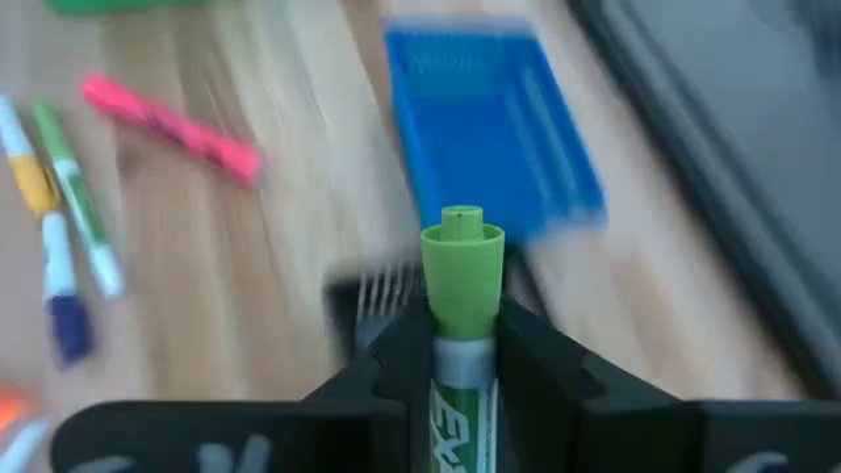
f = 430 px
If a robot mixed up left and right and fetched what it thought was the left one of the red marker at (x=226, y=153) and the green marker at (x=66, y=166) in this image, which would it bring, the green marker at (x=66, y=166) or the red marker at (x=226, y=153)? the red marker
To measure how far the red marker at (x=226, y=153) is from the gripper, holding the tape's zero end at the red marker at (x=226, y=153), which way would the tape run as seen from the camera, right or left? right
Going by the picture, should the green marker at (x=66, y=166) be shifted left or right to make it more off-centre? left
